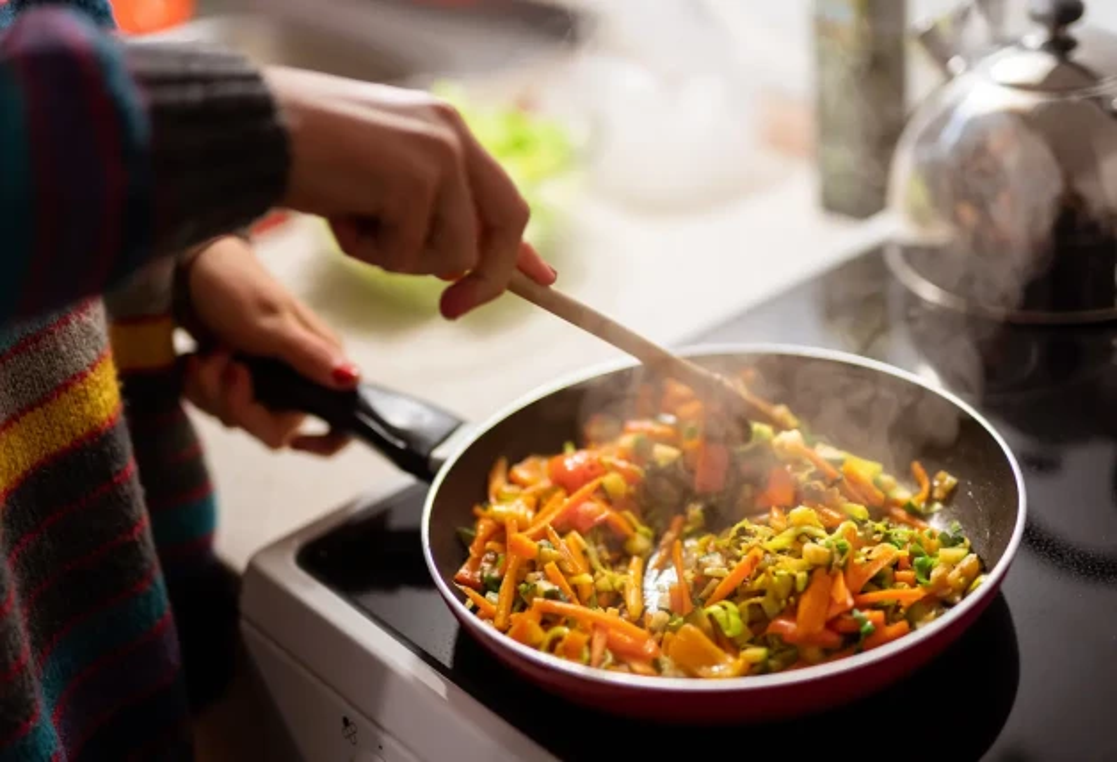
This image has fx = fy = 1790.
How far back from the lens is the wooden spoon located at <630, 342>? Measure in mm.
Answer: approx. 818mm
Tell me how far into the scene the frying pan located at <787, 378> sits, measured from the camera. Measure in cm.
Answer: approx. 89.8cm
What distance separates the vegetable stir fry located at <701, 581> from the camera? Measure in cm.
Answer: approx. 77.7cm
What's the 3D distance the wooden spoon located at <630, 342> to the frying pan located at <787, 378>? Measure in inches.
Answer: approx. 4.6in
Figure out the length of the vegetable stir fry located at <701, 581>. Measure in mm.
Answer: approx. 229mm
